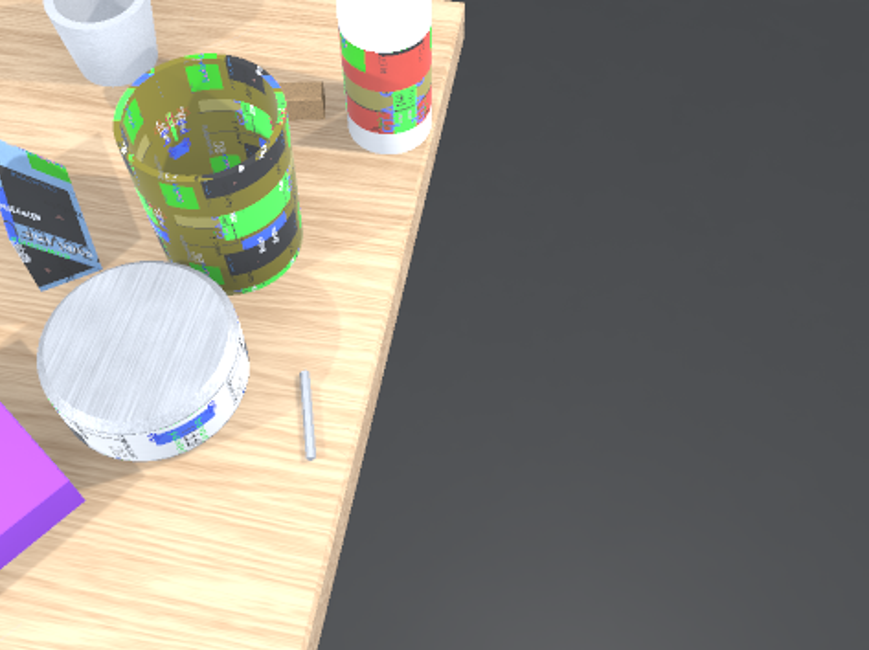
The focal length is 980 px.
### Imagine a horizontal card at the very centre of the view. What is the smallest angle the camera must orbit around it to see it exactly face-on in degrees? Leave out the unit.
32

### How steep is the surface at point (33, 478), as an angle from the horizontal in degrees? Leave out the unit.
0

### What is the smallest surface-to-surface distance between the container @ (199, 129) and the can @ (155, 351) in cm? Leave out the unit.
0.6

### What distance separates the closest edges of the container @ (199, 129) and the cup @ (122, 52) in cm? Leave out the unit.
8.4

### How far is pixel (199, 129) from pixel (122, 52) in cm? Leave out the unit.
9.2

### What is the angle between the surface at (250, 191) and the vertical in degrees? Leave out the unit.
1

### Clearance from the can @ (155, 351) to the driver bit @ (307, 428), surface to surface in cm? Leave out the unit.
2.2

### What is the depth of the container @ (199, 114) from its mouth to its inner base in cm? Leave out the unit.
7.8

